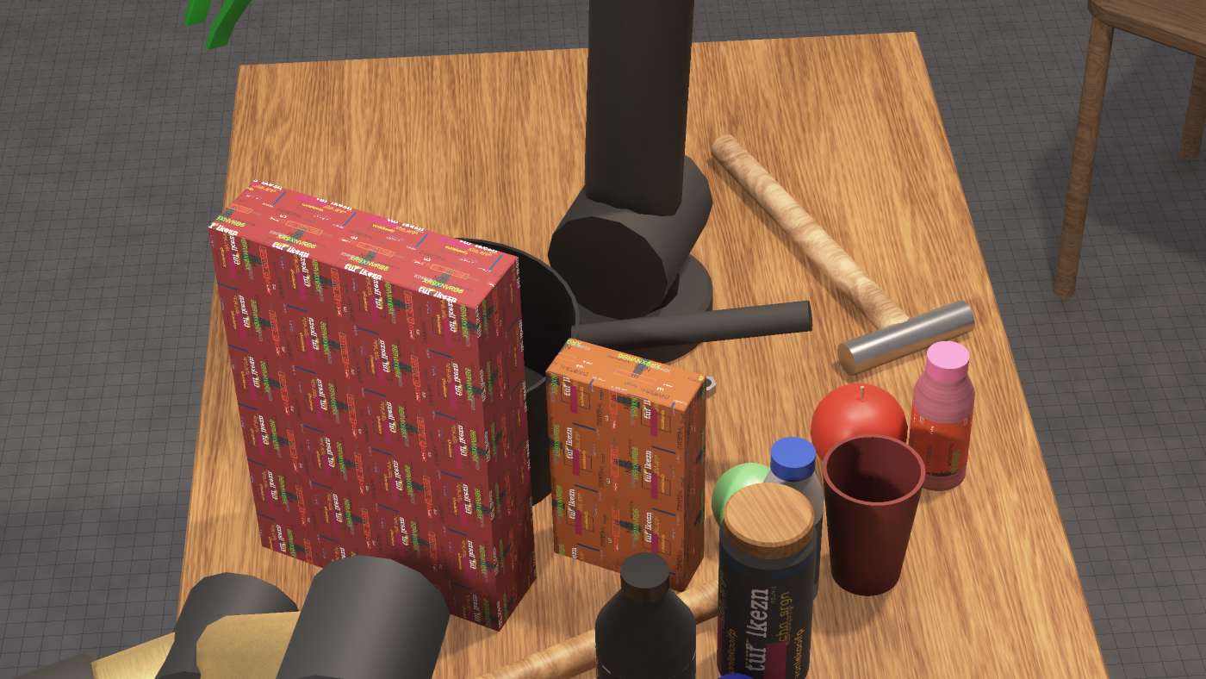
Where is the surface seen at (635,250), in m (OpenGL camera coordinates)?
(0.024, 0.067, -1.689)

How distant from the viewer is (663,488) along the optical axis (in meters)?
1.521

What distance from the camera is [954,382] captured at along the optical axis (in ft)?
5.232

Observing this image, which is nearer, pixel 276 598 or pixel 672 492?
pixel 276 598

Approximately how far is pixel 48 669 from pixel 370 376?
11.83 inches

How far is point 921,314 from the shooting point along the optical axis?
1768 millimetres

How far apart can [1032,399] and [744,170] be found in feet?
3.415

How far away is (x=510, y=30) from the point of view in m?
3.511

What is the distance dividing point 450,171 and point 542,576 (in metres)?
0.492

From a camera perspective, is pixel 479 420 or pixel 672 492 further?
pixel 672 492

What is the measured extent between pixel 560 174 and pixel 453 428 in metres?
0.553

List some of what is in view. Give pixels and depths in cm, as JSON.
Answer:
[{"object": "hammer", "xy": [844, 273], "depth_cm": 180.9}, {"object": "bottle", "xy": [645, 626], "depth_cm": 137.4}]

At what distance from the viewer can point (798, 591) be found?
1.443 metres

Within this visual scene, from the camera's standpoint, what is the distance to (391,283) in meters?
1.387

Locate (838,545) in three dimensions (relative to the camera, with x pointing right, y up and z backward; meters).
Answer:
(0.162, -0.141, -1.551)

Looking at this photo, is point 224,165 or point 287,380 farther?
point 224,165

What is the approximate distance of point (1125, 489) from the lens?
8.922ft

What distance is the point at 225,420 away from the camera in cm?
172.6
